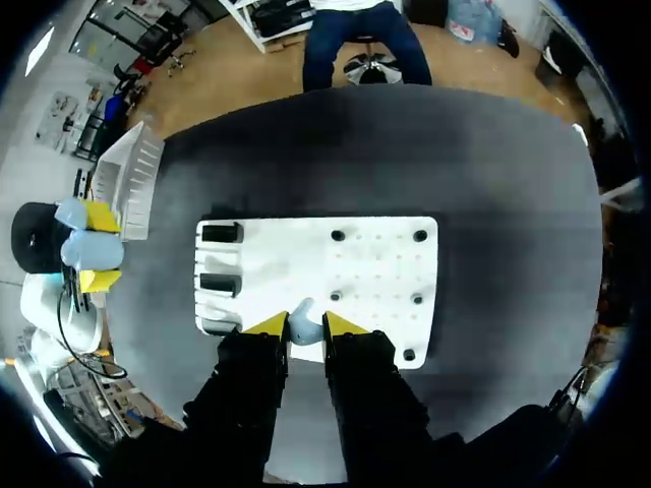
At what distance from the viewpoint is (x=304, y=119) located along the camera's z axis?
0.249m

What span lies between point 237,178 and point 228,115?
0.130 m

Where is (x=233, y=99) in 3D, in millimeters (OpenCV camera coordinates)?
(-619, -1067, 1334)

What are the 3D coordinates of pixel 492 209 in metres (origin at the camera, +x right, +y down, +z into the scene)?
(0.196, -0.030, 0.174)

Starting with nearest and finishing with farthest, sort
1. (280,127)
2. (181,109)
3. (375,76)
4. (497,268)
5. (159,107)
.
(497,268) → (280,127) → (375,76) → (181,109) → (159,107)

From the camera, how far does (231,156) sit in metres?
0.280

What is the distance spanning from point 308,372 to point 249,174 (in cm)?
25.8

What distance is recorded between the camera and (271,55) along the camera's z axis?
1288 mm

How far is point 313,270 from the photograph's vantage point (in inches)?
8.66

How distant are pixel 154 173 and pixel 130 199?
0.080 m

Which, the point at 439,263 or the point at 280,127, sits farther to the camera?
the point at 280,127

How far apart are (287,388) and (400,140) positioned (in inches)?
12.94

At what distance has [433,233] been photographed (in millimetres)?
188

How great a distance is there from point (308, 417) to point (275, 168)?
12.97 inches

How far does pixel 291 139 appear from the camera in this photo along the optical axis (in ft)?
0.827

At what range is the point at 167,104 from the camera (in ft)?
5.569

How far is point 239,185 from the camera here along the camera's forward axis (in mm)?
269

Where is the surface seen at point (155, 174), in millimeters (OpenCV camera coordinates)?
(-325, -129, 341)

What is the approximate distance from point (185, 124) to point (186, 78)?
0.906m

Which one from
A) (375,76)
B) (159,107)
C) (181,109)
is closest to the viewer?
(375,76)

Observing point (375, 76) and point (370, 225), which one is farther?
point (375, 76)

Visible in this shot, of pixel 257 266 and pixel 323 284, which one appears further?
pixel 257 266

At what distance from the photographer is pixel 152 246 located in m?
0.324
